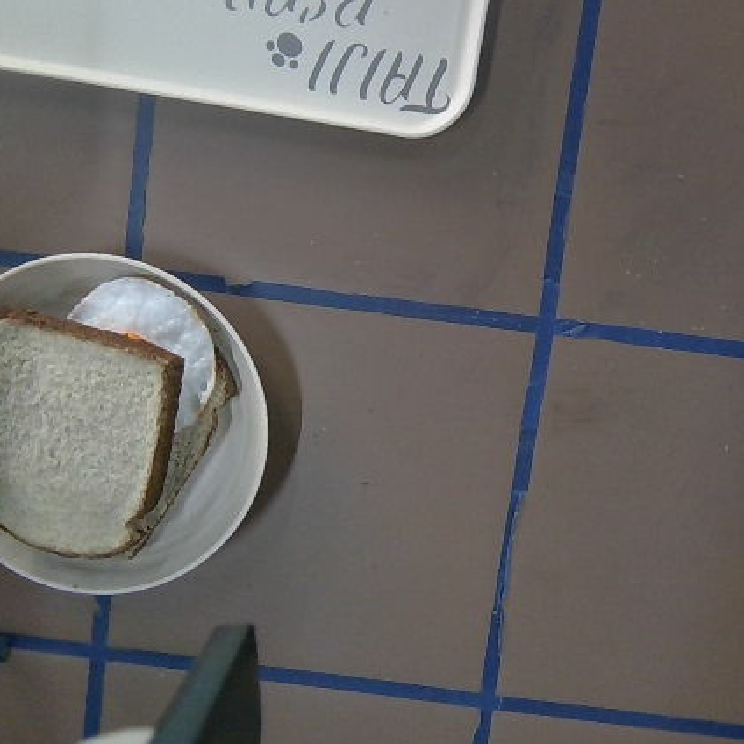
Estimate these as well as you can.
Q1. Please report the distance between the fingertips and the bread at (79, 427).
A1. 36.8 cm

